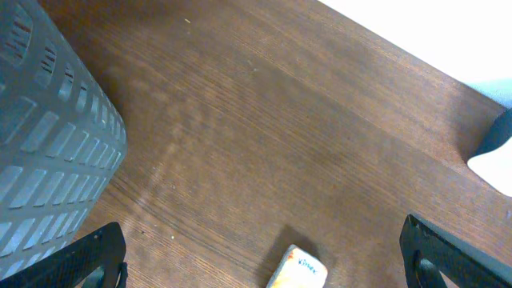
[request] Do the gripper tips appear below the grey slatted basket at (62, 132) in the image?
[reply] yes
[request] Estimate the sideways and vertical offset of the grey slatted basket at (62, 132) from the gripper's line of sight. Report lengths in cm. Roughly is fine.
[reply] left by 13 and up by 0
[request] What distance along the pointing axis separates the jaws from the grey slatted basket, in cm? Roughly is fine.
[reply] 9
